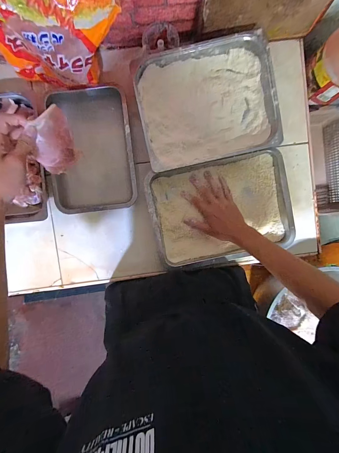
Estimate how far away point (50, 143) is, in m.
0.421
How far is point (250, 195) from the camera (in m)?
0.539
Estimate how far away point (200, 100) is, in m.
0.494
